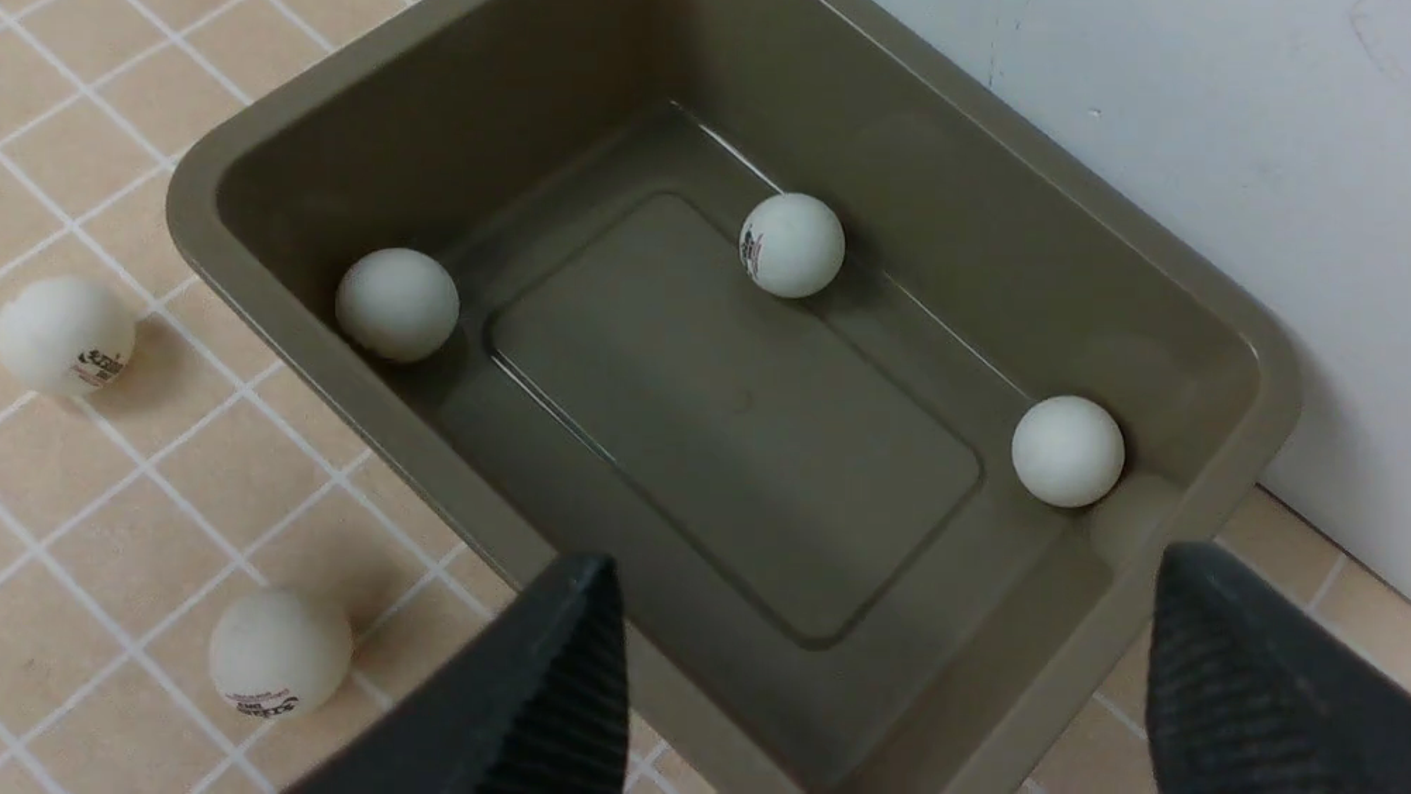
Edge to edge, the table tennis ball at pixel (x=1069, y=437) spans 39 mm.
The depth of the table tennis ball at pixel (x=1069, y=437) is 451 mm.
